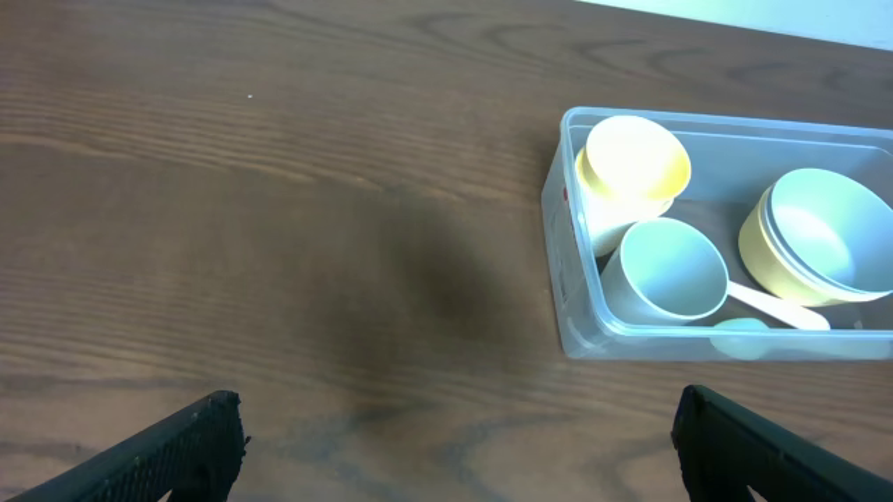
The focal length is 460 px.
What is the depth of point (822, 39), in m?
0.621
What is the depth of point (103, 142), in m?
0.402
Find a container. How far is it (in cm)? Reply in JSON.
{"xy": [745, 151], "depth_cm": 39.6}
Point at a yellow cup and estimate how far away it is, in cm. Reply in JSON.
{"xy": [636, 162], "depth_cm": 33.3}
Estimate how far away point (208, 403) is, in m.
0.085
